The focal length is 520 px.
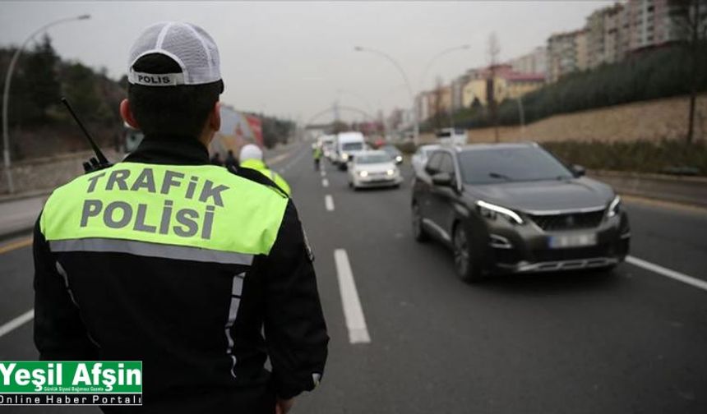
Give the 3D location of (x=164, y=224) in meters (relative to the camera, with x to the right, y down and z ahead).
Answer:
(-0.49, 0.05, 1.35)

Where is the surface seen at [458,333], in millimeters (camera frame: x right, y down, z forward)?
(911, 1104, 4504)

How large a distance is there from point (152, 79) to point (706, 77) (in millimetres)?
25234

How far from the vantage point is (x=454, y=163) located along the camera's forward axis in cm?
712

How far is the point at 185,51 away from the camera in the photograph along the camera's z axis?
4.63ft

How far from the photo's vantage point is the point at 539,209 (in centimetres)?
543

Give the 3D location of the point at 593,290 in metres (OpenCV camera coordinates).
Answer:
(2.53, 0.88, 5.46)

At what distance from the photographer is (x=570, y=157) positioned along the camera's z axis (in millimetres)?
21172

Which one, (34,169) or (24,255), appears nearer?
(24,255)

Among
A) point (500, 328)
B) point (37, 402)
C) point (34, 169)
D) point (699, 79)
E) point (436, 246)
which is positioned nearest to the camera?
point (37, 402)

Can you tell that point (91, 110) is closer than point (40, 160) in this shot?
No

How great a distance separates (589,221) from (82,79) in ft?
163

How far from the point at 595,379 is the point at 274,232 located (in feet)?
9.93

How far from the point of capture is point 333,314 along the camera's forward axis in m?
5.25

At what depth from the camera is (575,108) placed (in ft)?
120

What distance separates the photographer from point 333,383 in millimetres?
3688

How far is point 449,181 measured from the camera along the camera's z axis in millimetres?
6762

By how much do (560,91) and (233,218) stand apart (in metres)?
42.4

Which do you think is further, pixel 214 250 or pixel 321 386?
pixel 321 386

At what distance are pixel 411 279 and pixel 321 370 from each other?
16.4ft

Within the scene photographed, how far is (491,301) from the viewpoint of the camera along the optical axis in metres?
5.33

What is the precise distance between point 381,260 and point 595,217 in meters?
3.12

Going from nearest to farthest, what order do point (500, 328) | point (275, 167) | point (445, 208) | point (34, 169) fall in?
1. point (500, 328)
2. point (445, 208)
3. point (34, 169)
4. point (275, 167)
